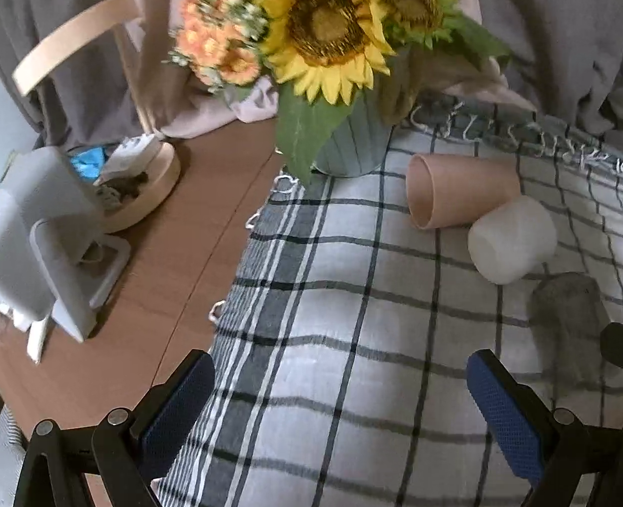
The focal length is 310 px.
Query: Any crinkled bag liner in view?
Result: no
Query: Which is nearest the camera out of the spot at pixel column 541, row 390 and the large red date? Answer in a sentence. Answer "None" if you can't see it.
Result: None
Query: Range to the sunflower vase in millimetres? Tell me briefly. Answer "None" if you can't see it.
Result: 304 millimeters or so.
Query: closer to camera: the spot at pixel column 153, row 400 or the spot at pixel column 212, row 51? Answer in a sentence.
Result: The spot at pixel column 153, row 400 is nearer.
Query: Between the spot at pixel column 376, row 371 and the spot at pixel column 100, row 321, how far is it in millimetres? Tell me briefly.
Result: 316 millimeters or so.
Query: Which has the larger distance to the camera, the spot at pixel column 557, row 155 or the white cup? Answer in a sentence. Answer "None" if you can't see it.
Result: The farther one is the spot at pixel column 557, row 155.
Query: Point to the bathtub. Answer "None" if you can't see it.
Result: None
